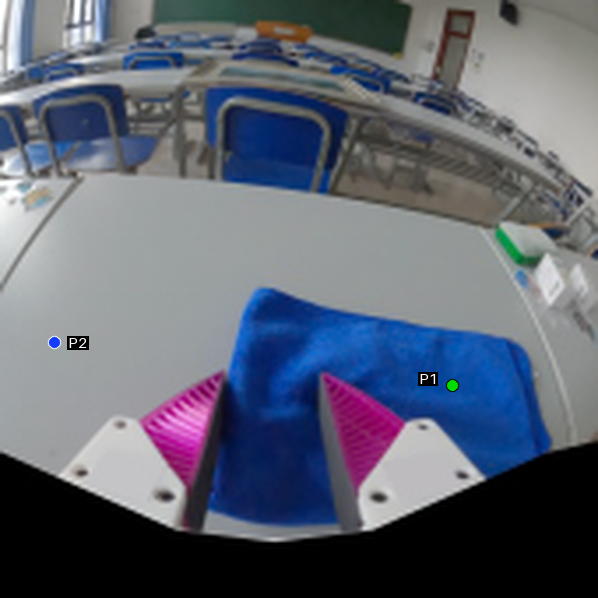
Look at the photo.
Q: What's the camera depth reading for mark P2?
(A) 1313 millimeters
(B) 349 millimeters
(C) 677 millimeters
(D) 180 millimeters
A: (D) 180 millimeters
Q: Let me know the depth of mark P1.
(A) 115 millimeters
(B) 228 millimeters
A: (B) 228 millimeters
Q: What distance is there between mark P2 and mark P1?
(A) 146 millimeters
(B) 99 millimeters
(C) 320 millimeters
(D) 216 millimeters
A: (C) 320 millimeters
